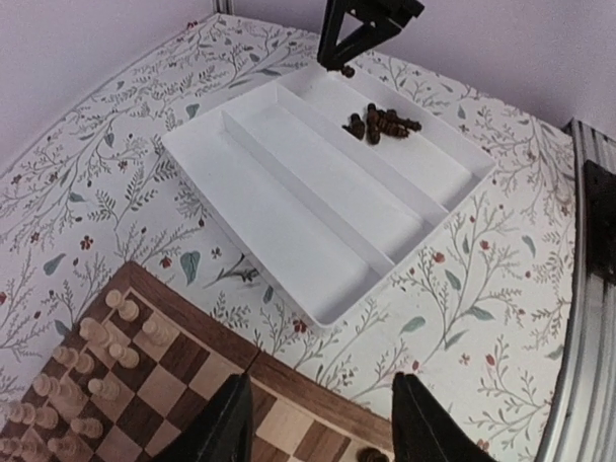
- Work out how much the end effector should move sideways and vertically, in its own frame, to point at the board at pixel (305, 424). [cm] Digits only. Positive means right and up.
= [-1.2, -13.1]
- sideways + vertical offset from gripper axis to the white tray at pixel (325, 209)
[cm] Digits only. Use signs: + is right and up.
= [0.2, -4.4]
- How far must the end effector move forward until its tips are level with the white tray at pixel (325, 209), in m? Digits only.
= 0.223
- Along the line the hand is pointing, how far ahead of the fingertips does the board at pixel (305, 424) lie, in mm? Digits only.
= 63
